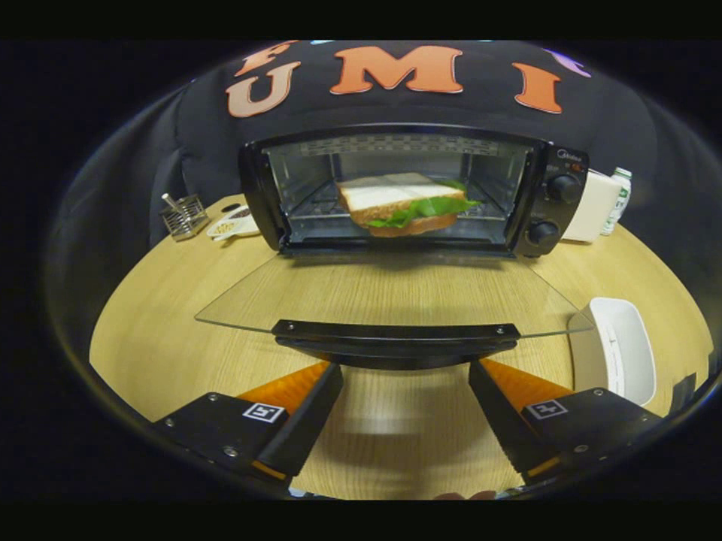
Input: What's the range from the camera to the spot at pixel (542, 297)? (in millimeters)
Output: Around 233mm.
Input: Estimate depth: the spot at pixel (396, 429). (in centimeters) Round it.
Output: That's 14cm.
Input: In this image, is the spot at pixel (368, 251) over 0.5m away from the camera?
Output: nope
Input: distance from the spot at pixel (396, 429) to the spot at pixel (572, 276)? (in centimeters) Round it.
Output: It comes to 33cm.
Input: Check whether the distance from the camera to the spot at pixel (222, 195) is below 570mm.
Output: nope
